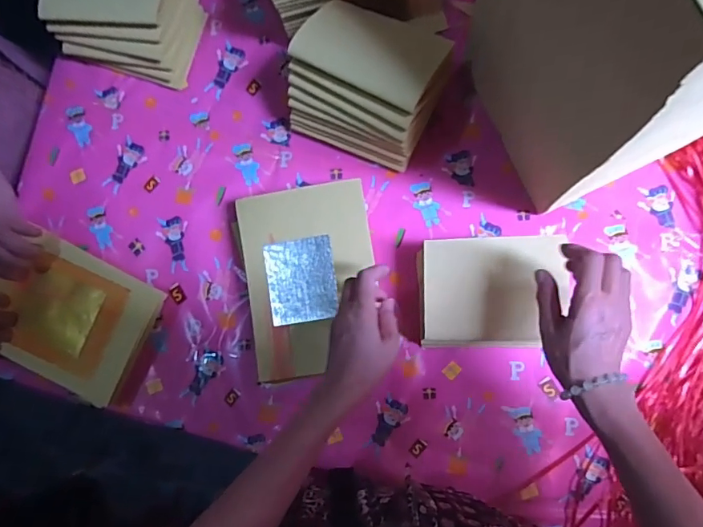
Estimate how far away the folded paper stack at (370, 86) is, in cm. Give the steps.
Opposite edges: (288, 46), (435, 105)
Physical size ≈ 19.1 cm
Size in pixels = √((435 - 288)² + (105 - 46)²) = 158 px
Focal length ≈ 470 px
Depth = focal length × physical size / size in pixels = 470 × 19.1 / 158 = 56.8 cm
